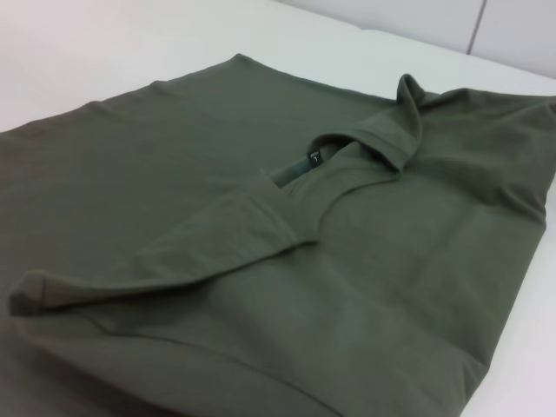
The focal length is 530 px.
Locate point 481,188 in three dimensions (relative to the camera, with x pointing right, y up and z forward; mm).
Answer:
(169, 19, 431)

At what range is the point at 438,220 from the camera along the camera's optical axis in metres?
0.397

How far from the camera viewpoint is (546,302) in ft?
1.118

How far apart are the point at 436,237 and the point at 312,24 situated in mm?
642

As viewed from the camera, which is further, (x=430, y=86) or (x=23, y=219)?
(x=430, y=86)

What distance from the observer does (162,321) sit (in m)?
0.289

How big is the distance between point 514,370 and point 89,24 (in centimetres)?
70.4

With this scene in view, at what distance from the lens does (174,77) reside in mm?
617

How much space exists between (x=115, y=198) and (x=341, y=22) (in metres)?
0.706

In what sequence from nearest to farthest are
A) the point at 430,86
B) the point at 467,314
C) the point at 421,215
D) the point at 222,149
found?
the point at 467,314
the point at 421,215
the point at 222,149
the point at 430,86

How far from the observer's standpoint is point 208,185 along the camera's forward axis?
0.426 meters

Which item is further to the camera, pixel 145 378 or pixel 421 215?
pixel 421 215

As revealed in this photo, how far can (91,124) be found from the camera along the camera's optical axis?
491mm

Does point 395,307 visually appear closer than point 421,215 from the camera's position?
Yes

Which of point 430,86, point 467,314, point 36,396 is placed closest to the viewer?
point 36,396

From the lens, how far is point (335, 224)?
382 millimetres

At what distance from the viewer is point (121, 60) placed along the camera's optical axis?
646 millimetres

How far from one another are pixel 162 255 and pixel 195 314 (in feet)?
0.167

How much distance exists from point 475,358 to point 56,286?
22.9 centimetres

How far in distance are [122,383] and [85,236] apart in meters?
0.134

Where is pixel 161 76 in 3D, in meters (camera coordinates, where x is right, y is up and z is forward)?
(-0.129, 0.158, 0.617)

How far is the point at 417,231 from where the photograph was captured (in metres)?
0.382

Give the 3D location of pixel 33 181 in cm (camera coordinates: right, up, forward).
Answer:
(-17.9, 2.3, 40.0)
